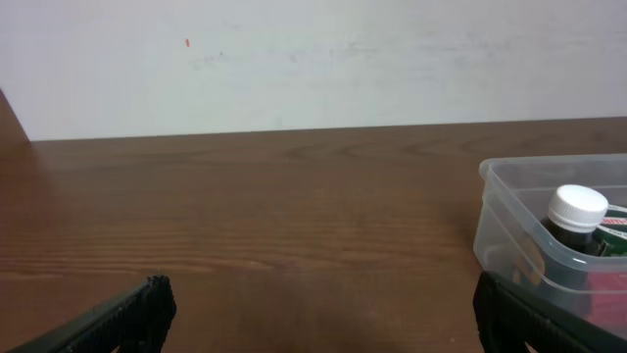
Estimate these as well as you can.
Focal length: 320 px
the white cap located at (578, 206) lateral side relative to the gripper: Right.
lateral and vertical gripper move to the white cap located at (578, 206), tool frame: 6.8 inches right and 1.4 inches down.
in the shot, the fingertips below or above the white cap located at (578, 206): Below.
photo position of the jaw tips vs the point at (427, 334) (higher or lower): Higher.
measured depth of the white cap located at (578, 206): 8.2 inches.
